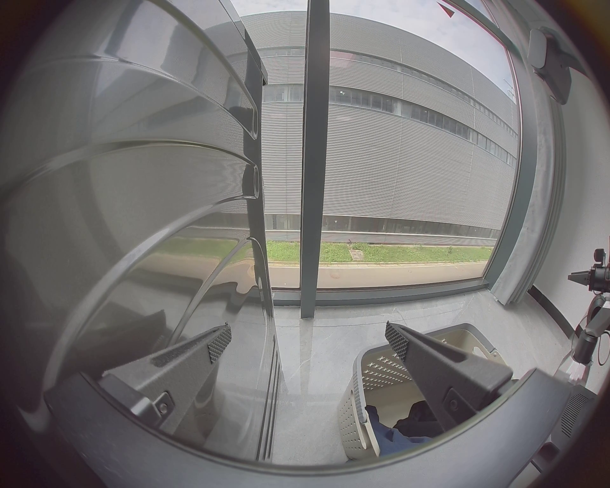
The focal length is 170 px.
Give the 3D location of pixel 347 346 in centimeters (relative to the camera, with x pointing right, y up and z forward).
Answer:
(18.3, -44.0, 62.8)

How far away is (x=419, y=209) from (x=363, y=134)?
453 mm

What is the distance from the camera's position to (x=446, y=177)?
632 millimetres

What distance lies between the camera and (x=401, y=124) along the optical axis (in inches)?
21.24

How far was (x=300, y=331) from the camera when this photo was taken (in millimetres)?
695

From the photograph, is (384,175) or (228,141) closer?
(228,141)

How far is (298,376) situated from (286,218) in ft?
2.055

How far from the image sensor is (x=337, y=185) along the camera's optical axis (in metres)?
0.662

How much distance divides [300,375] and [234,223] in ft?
2.038

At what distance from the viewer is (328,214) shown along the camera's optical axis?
717 millimetres

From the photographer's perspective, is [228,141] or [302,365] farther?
[302,365]

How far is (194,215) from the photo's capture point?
97mm

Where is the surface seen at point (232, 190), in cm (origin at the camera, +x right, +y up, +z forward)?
(-7.2, 5.3, 15.4)

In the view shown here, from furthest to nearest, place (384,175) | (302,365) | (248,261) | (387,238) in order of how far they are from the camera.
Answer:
(387,238)
(384,175)
(302,365)
(248,261)

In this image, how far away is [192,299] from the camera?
9.4cm

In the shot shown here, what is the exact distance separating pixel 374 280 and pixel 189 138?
3.193 feet

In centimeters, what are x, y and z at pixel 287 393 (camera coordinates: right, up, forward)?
(-5.9, -51.7, 44.8)

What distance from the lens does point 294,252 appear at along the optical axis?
2.519 feet

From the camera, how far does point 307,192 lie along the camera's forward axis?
1.680 feet

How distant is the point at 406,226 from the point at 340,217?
35.0 cm

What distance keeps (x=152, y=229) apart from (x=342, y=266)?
83.2 cm

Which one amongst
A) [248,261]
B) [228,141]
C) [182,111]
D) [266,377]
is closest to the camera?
[182,111]
